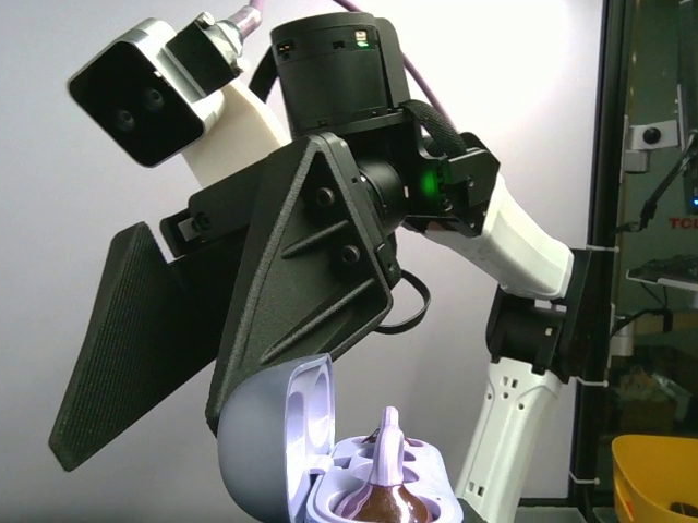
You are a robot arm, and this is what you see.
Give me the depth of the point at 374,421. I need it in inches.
29.1 inches
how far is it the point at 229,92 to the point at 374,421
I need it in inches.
25.3 inches
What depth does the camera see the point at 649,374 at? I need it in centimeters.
260.1 centimeters
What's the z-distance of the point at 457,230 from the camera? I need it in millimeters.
326 millimeters
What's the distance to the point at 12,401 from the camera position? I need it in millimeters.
748 millimeters
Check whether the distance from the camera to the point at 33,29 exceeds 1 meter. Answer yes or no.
no
